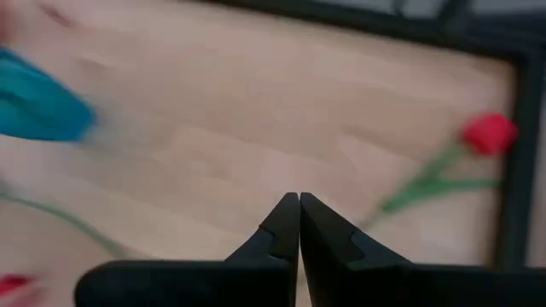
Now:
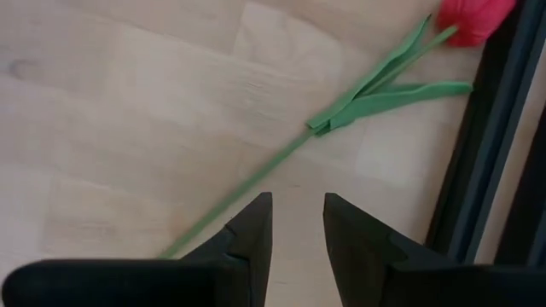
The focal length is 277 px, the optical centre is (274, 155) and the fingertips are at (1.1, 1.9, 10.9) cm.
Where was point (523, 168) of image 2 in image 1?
out of view
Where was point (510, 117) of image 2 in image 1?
[530, 202]
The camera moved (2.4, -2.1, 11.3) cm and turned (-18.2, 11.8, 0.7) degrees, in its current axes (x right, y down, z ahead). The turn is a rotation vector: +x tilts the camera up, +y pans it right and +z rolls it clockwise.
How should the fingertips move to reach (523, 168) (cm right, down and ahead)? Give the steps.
Same point in image 1: out of view, so can't triangulate
Depth by eye ≈ 19.0 cm
Right of the camera ≈ 17.3 cm
Down from the camera ≈ 0.9 cm
From the fingertips = (right, down, depth) - fingertips = (17.3, 0.9, 19.0) - (1.1, 1.9, 10.9) = (16.2, -1.0, 8.1) cm
Between the fingers? no
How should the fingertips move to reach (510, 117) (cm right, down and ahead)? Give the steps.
Same point in image 1: (530, 202)
Lens distortion: small
Without the rotation = (530, 202) rotated by (18.2, -11.8, -0.7) degrees = (440, 110)
Shift in x = 440 - 510 = -70 px
Pixels from centre = 440 - 274 = 166 px
Depth = (focal length · move right - pixels from centre · move ahead) / shift = (277 · 2.4 - 166 · 11.3) / (-70) = (664.8 - 1875.8) / (-70) = -1211 / (-70) = 17.3 cm
Right of the camera ≈ 15.0 cm
Down from the camera ≈ -2.4 cm
From the fingertips = (right, down, depth) - fingertips = (15.0, -2.4, 17.3) - (1.1, 1.9, 10.9) = (13.9, -4.3, 6.4) cm
Between the fingers? no
